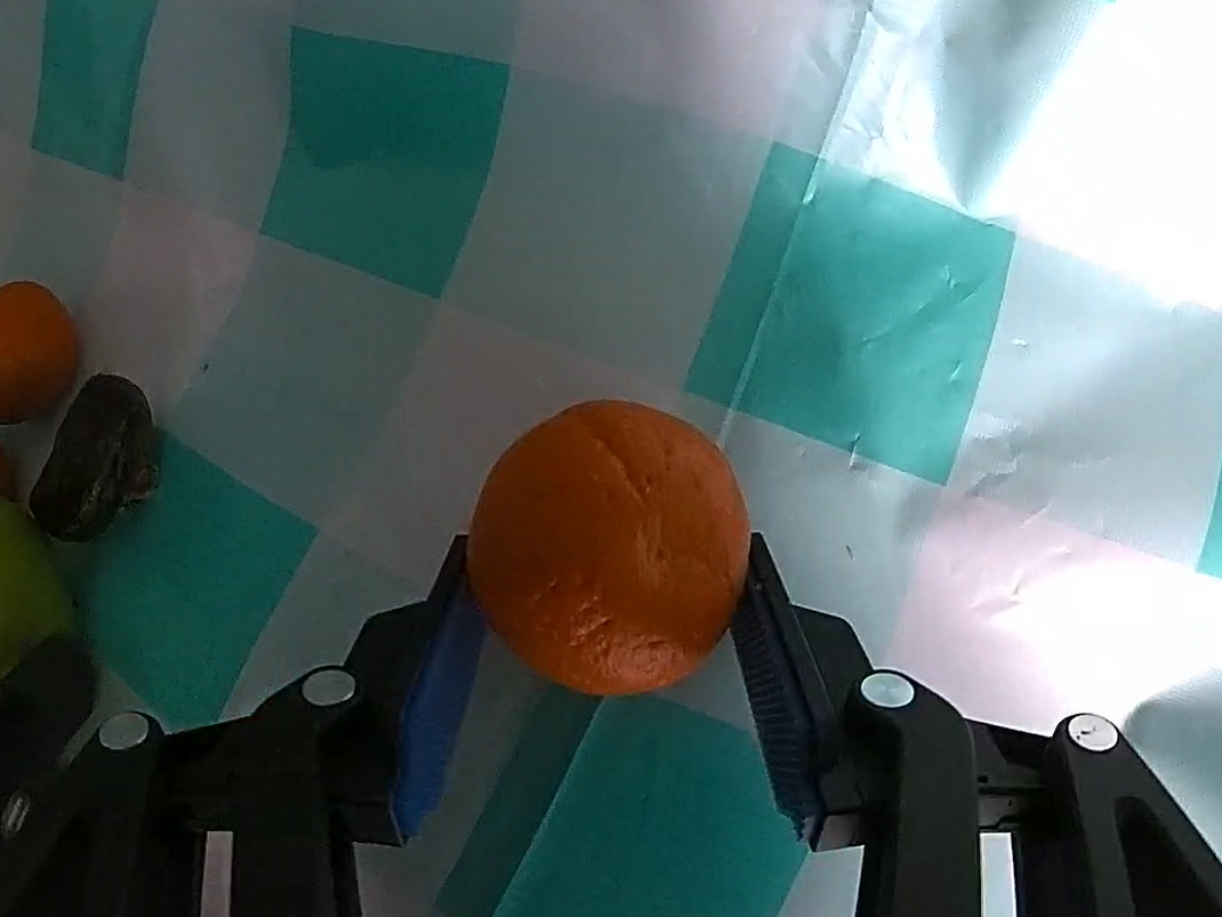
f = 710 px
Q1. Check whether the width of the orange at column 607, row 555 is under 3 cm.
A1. Nope.

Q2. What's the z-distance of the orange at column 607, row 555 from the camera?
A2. Approximately 0.095 m.

